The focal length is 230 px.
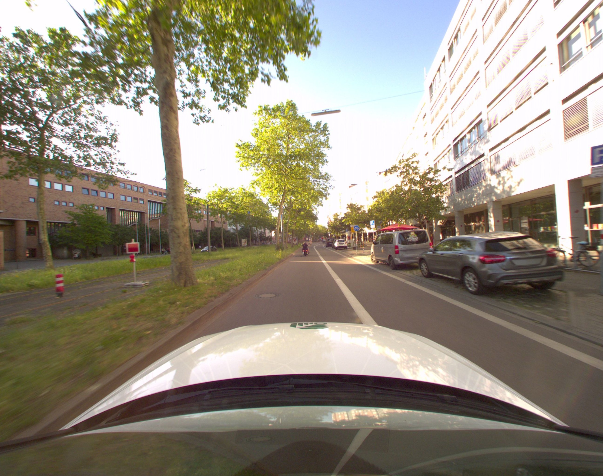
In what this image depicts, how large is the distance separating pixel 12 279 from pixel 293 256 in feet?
63.5

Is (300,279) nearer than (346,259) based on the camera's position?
Yes

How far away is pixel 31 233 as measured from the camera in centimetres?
4584

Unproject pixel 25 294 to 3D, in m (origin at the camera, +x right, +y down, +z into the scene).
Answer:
(-11.15, 2.27, 8.99)

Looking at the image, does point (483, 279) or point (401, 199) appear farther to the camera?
point (401, 199)

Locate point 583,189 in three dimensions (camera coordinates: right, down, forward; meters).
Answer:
(15.58, -2.63, 12.64)

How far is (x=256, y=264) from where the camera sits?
1300 cm

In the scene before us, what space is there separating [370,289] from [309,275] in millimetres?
3772

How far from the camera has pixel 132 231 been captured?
5614cm

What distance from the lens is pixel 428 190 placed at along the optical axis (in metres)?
21.0

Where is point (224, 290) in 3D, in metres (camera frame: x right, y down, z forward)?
(-2.28, 1.49, 6.34)

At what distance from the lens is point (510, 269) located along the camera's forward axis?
17.1 ft

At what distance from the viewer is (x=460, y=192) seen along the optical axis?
71.7ft

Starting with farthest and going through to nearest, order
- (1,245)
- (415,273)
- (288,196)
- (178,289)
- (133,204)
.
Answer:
(133,204) → (288,196) → (1,245) → (415,273) → (178,289)

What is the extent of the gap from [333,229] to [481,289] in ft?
212

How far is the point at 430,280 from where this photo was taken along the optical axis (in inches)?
317

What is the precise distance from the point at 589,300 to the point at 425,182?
19.5 metres

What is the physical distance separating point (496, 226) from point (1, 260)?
46.2 meters

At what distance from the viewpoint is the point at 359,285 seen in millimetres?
7639

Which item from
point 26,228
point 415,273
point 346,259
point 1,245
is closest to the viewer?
point 415,273

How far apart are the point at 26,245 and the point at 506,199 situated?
72.5 metres

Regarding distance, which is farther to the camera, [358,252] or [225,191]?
[225,191]

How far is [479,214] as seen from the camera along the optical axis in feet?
79.8
